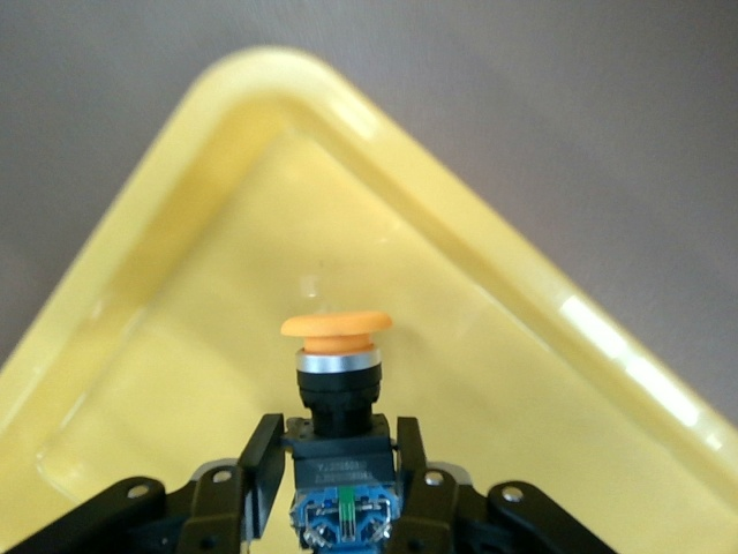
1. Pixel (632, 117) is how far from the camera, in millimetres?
Approximately 170 millimetres
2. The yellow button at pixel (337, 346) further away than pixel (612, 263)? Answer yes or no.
No
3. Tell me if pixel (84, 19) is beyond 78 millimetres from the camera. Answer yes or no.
Yes
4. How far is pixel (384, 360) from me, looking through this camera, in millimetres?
Approximately 197 millimetres
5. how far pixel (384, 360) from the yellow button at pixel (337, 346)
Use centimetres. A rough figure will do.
Approximately 5 centimetres
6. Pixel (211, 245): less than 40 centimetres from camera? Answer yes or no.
Yes
